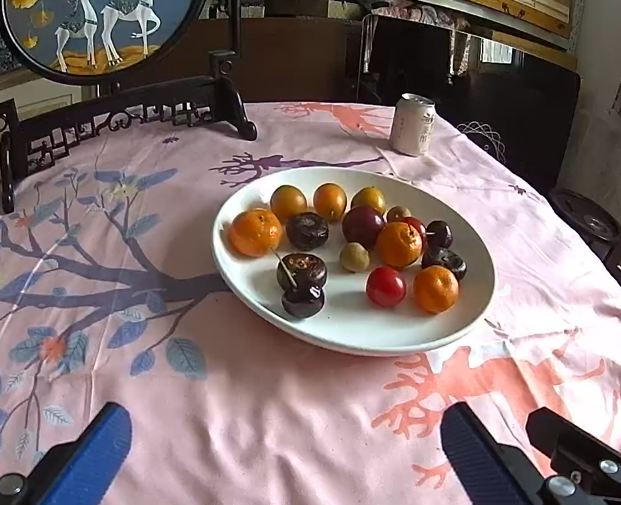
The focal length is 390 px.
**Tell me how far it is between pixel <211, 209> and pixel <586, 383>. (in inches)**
Around 16.0 in

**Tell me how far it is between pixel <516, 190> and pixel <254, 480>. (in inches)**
Around 20.6 in

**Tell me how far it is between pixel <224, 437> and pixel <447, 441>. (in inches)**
Around 6.1 in

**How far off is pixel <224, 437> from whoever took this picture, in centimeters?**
Around 21.3 cm

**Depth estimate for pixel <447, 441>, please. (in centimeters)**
Around 10.5 cm

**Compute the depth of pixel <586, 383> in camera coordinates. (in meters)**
Around 0.262 m

